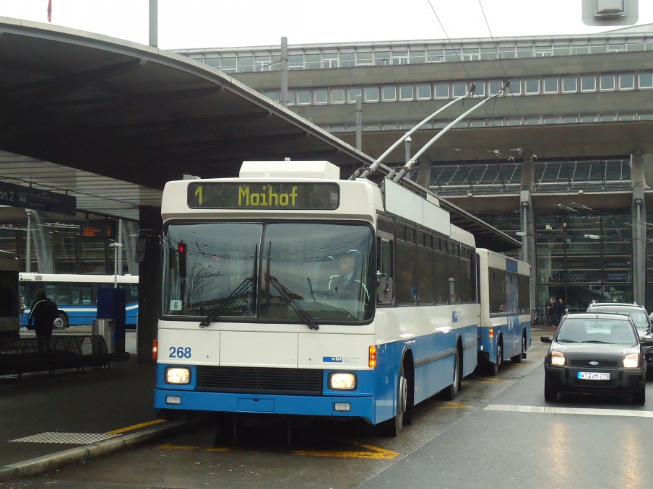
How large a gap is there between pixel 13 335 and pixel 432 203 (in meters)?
18.2

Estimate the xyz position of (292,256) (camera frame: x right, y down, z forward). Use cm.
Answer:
(-38, 13, 1073)

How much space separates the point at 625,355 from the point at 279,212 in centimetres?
801

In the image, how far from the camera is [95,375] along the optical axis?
20720 millimetres

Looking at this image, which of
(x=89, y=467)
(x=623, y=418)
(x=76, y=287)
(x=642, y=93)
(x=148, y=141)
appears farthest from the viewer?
(x=642, y=93)

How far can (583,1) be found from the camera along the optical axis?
9399mm

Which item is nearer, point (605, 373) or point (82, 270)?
point (605, 373)

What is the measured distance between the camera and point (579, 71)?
63.3 meters

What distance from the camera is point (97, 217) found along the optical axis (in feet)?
102

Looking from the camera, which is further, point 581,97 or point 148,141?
point 581,97

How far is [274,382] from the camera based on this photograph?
416 inches

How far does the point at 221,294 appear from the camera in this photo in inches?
426

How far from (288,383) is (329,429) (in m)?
2.64

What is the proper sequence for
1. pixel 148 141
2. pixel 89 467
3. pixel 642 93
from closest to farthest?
1. pixel 89 467
2. pixel 148 141
3. pixel 642 93

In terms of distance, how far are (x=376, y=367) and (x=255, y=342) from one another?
4.54 ft

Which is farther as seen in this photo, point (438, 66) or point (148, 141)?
point (438, 66)

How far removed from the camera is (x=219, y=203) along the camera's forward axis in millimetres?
11054

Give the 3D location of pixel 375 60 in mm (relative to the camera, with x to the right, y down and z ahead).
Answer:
(3730, -13919, 72386)

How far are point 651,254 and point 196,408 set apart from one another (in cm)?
5781

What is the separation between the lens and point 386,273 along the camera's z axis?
1138 centimetres

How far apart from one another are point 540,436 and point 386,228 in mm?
3522

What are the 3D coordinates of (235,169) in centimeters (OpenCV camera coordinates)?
(-203, -168, 2129)

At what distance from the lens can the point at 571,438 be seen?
40.5ft
